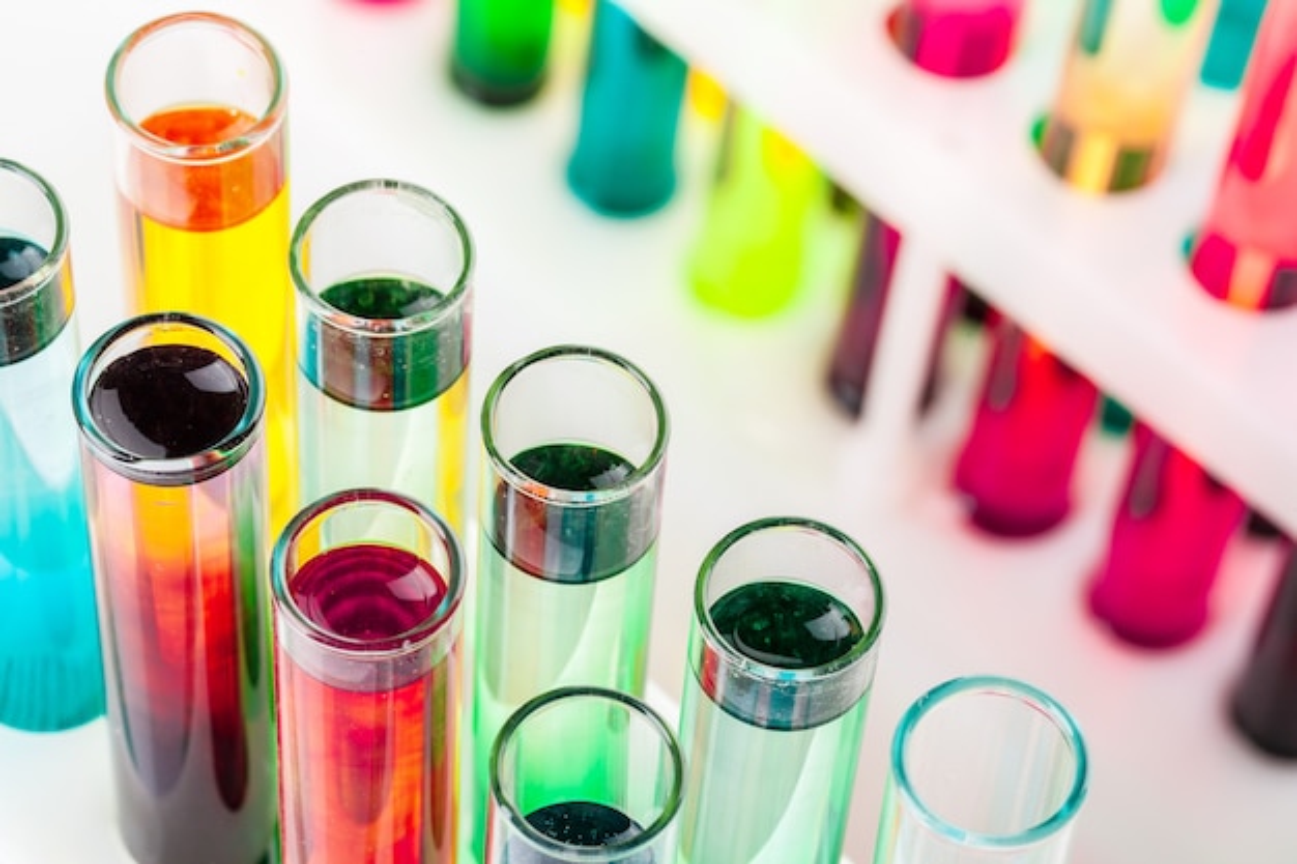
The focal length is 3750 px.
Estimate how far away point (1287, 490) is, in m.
0.349
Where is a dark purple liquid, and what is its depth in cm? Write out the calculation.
Position in the image: (168, 400)
Opposite edges: (90, 407), (247, 394)
Size in pixels = sqrt((247 - 90)**2 + (407 - 394)**2) = 158 px
Actual size ~ 1.3 cm
Distance = focal length * actual size / size in pixels = 3750 * 1.3 / 158 = 30.9 cm
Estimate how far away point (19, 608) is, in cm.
33.7
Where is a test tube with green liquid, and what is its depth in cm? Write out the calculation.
Position in the image: (755, 220)
Opposite edges: (740, 315), (767, 125)
Size in pixels = sqrt((767 - 740)**2 + (315 - 125)**2) = 192 px
Actual size ~ 2.2 cm
Distance = focal length * actual size / size in pixels = 3750 * 2.2 / 192 = 43.0 cm
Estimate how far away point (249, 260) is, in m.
0.326
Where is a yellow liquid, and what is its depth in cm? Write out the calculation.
Position in the image: (231, 301)
Opposite edges: (127, 202), (293, 512)
Size in pixels = sqrt((293 - 127)**2 + (512 - 202)**2) = 352 px
Actual size ~ 3.1 cm
Distance = focal length * actual size / size in pixels = 3750 * 3.1 / 352 = 33.0 cm
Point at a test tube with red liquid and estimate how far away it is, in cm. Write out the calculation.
Position in the image: (1163, 545)
Opposite edges: (1144, 645), (1182, 450)
Size in pixels = sqrt((1182 - 1144)**2 + (645 - 450)**2) = 199 px
Actual size ~ 2.2 cm
Distance = focal length * actual size / size in pixels = 3750 * 2.2 / 199 = 41.5 cm
